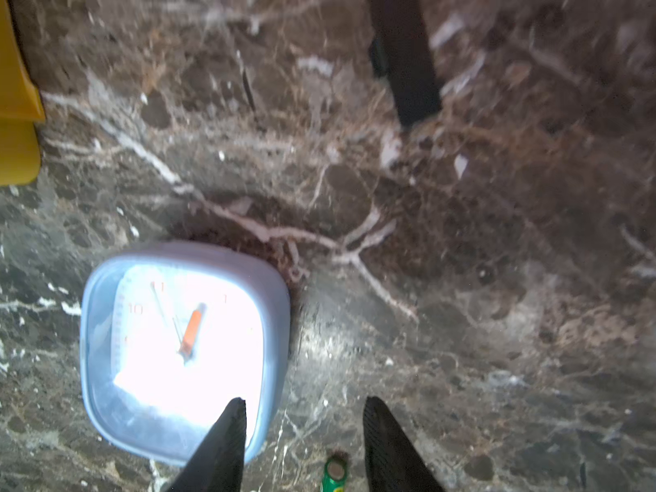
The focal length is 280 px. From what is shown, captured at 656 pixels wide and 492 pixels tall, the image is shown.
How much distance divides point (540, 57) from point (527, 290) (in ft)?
0.296

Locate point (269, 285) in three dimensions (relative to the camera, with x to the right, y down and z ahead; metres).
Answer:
(-0.027, 0.017, 0.120)

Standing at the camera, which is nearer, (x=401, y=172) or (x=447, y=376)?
(x=401, y=172)

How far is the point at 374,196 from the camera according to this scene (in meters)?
0.133

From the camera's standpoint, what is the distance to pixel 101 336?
0.118m

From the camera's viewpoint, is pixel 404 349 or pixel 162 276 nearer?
pixel 162 276

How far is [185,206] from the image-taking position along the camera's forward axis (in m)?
0.141

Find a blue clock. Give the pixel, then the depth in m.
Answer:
(184, 349), 0.119 m

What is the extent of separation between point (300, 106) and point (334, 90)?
0.053ft

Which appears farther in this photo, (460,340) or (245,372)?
(460,340)

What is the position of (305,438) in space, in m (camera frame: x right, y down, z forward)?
(-0.015, 0.112, 0.168)

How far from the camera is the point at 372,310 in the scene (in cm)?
14.6

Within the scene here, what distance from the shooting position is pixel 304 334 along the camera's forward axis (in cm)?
15.2

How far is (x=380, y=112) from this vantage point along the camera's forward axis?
124mm

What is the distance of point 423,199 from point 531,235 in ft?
0.160

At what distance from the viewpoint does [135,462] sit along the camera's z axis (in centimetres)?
18.8

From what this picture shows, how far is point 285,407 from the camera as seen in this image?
164mm

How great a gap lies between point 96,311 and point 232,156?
9.1 centimetres
